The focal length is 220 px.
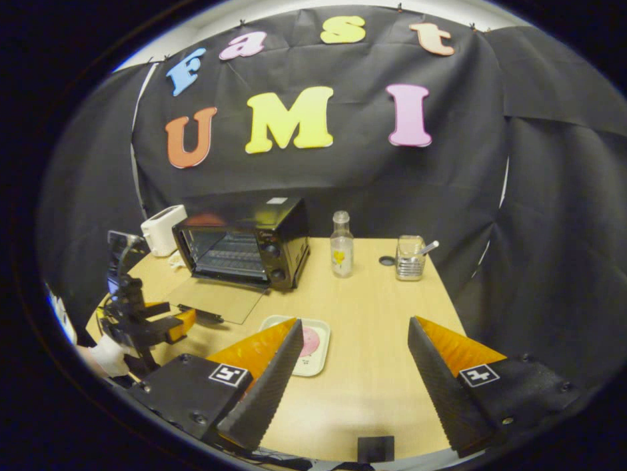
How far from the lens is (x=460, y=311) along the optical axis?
2.998 ft

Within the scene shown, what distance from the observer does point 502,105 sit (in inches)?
18.10

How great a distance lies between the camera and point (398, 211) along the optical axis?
79.3 cm

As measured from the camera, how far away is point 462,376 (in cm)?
5.1

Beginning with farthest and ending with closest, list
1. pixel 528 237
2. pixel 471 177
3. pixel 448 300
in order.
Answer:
1. pixel 471 177
2. pixel 528 237
3. pixel 448 300

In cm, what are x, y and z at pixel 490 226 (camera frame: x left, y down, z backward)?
(-81.4, -5.4, -73.2)

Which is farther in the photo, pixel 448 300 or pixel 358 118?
pixel 358 118

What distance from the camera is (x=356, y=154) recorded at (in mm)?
728

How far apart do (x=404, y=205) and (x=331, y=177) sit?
0.313 meters

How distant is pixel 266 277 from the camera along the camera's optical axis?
1.708ft

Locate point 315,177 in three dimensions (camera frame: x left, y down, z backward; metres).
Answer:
(-0.002, -0.252, -0.794)

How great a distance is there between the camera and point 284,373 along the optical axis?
9.5 cm

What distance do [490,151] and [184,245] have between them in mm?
1176

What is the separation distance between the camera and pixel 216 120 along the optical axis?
72.3 cm

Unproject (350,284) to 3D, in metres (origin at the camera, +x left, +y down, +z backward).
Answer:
(-0.091, 0.142, -0.520)

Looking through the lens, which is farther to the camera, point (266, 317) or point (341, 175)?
point (341, 175)

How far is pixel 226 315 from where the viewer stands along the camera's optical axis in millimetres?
443

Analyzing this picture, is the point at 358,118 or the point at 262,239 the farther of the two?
the point at 358,118

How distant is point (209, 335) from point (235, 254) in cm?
28.9

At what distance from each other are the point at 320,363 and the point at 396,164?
0.755 m

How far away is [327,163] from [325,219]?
25.1 centimetres

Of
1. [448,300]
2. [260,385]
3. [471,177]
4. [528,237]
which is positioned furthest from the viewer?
[471,177]

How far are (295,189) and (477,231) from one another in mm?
837
